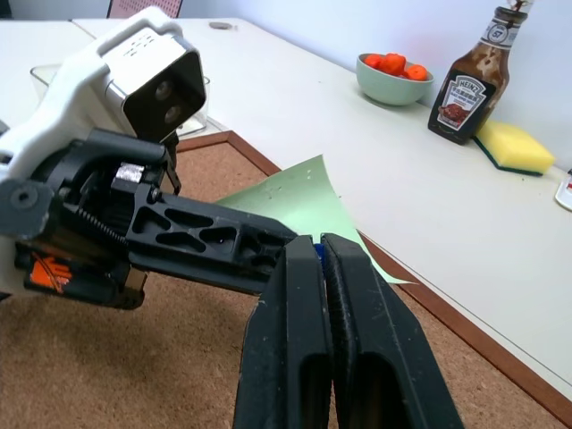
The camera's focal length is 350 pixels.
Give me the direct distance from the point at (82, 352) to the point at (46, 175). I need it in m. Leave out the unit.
0.106
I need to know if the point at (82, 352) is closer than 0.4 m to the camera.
Yes.
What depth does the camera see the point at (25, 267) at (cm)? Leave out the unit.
11.6
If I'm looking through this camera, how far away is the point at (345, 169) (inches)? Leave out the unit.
15.6
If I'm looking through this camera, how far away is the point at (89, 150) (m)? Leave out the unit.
0.120
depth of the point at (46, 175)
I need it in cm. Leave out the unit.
11.8
